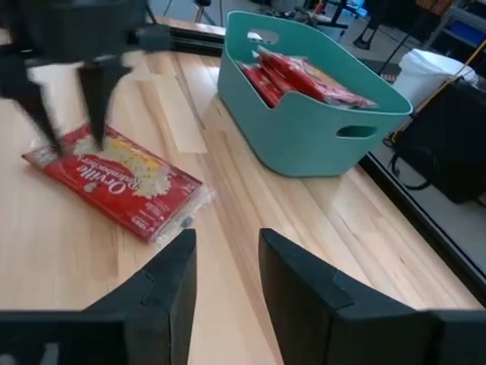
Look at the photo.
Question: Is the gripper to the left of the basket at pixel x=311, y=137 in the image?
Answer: Yes

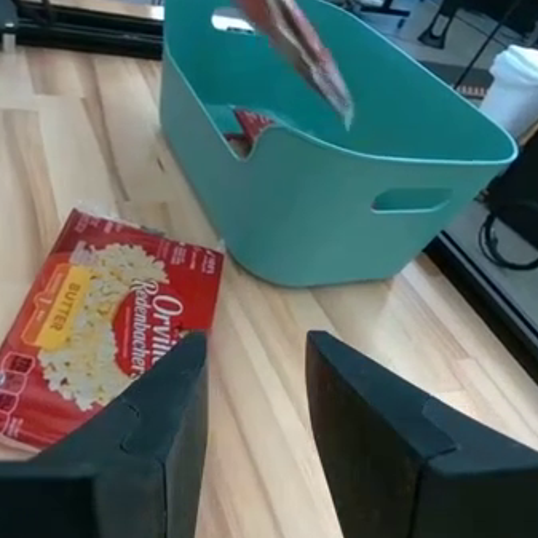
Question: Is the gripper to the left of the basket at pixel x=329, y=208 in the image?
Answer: Yes

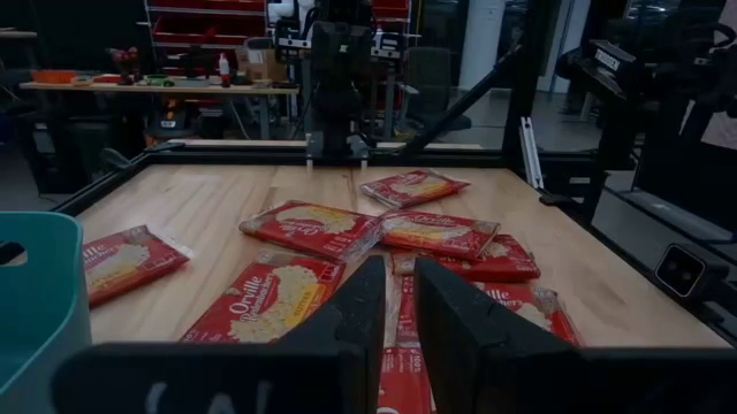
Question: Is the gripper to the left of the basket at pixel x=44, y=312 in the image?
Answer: No

